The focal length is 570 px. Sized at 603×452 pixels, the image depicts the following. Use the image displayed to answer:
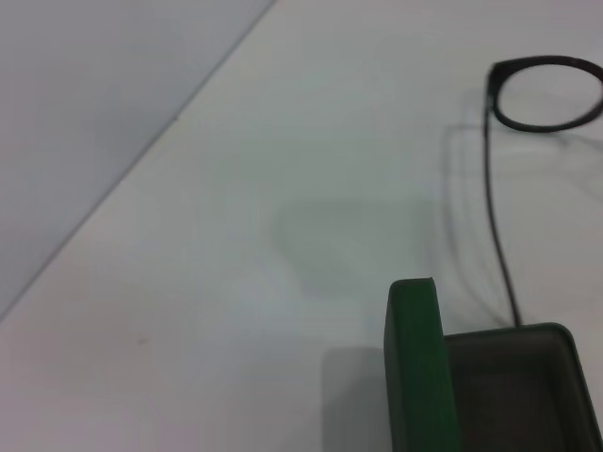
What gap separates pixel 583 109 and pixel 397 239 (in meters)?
0.144

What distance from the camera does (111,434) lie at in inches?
10.52

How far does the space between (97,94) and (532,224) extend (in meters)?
0.240

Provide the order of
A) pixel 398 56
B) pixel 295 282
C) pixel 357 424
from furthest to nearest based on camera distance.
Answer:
pixel 398 56
pixel 295 282
pixel 357 424

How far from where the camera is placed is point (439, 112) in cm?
35.5

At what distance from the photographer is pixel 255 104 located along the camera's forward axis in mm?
372

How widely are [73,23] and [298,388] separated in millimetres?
202

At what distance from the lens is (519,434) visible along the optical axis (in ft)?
0.813

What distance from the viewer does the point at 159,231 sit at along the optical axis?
0.326 m

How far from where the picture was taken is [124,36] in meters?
0.306

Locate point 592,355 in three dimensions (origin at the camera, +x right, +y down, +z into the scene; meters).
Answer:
(0.136, 0.058, 0.265)

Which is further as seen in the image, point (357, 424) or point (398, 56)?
point (398, 56)

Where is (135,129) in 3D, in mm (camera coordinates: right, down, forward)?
(-95, -59, 343)

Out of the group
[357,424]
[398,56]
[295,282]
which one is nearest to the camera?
[357,424]

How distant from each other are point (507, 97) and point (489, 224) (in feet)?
0.314

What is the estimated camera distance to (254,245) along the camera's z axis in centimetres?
31.5

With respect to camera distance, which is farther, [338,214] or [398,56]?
[398,56]

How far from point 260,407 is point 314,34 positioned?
260mm

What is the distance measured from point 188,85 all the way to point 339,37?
11.1cm

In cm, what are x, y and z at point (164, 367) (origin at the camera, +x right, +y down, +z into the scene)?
(-6.4, 6.8, 28.2)

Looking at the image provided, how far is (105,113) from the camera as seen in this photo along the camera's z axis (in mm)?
316

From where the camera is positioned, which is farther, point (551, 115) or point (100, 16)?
point (551, 115)

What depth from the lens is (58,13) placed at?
0.868 ft
